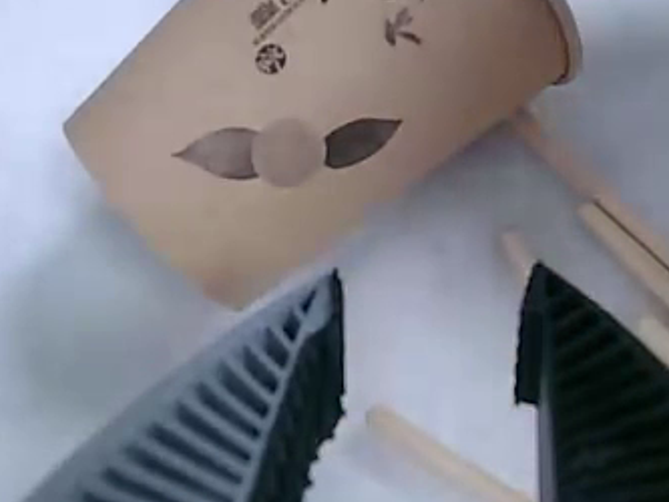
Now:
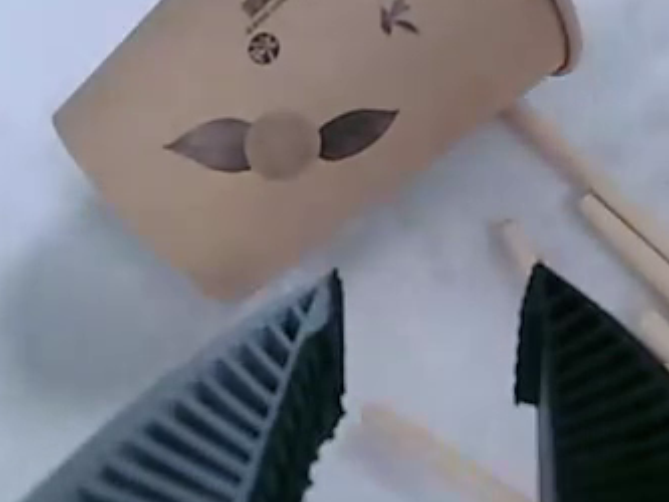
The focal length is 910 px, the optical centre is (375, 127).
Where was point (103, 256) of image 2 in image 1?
[110, 260]
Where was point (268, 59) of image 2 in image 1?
[275, 69]
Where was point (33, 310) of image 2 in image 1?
[41, 313]
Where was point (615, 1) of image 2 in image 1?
[615, 9]
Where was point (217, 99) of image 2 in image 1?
[225, 108]
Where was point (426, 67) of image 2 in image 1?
[429, 77]
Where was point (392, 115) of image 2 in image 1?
[396, 124]
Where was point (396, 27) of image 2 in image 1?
[400, 38]
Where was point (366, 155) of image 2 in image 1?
[370, 163]
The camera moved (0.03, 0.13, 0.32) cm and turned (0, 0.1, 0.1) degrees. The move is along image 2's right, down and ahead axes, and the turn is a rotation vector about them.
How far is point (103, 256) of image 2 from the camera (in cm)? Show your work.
In image 1: (110, 260)
Lens distortion: small
Corrected for the turn = (110, 260) rotated by (0, -0.1, -0.1) degrees = (109, 261)
Disparity in x = 109 - 103 = 6 px, too small to triangulate
Depth by eye ≈ 18.6 cm
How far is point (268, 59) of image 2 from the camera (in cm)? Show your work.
In image 1: (275, 69)
Lens distortion: small
Corrected for the turn = (275, 69) rotated by (0, -0.1, -0.1) degrees = (273, 69)
Disparity in y = 69 - 59 = 10 px
Pixels from centre = 69 - 127 = -58 px
Depth = (focal length × move down - pixels from centre × move ahead) / disparity = (910 × 0.13 - (-58) × 0.32) / 10 = (118.3 - (-18.56)) / 10 = 136.86 / 10 = 13.7 cm
